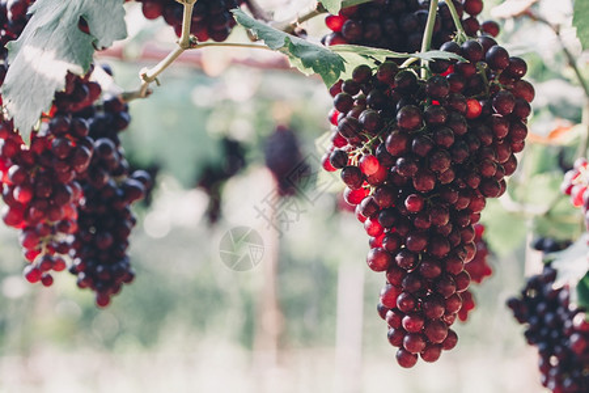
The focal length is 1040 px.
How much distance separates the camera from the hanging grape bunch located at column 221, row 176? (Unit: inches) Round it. approximately 91 inches
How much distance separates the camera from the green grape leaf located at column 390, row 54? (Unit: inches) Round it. approximately 30 inches
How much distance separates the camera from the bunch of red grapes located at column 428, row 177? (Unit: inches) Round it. approximately 29 inches
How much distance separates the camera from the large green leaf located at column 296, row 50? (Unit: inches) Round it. approximately 30 inches
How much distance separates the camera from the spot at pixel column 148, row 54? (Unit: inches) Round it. approximately 68 inches
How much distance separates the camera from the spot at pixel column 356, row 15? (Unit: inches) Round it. approximately 33 inches
